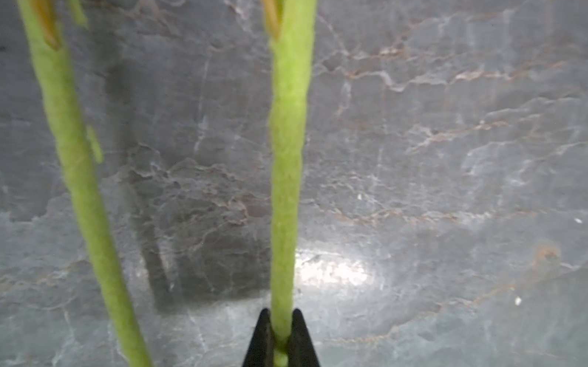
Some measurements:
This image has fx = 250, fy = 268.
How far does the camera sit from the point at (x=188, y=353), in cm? 10.5 cm, roughly.
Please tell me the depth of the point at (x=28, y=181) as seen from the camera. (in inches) That's 3.0 in.
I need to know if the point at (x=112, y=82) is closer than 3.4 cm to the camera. no
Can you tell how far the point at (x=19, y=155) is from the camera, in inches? I'd say 2.9 in.
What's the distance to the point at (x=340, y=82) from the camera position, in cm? Depth: 9.3 cm.
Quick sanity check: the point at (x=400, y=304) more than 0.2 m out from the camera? no
